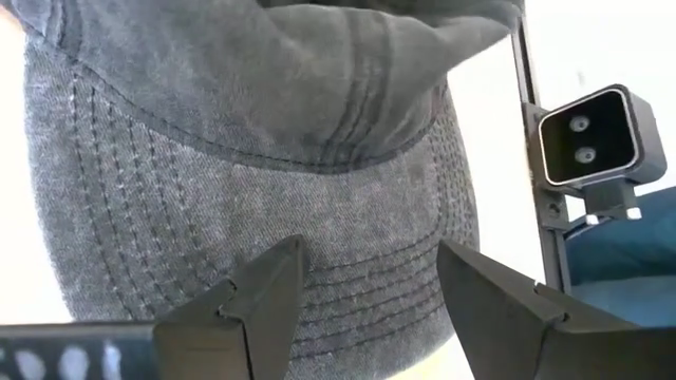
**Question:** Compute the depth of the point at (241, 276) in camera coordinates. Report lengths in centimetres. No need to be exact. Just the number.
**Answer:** 8

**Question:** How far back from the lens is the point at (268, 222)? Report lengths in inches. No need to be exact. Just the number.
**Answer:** 4

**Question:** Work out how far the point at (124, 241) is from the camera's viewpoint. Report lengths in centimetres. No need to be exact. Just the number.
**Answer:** 9

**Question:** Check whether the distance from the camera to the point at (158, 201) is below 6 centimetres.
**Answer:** no

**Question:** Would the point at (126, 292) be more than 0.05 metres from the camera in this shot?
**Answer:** yes

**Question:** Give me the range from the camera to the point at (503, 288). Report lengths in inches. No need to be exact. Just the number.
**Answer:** 3

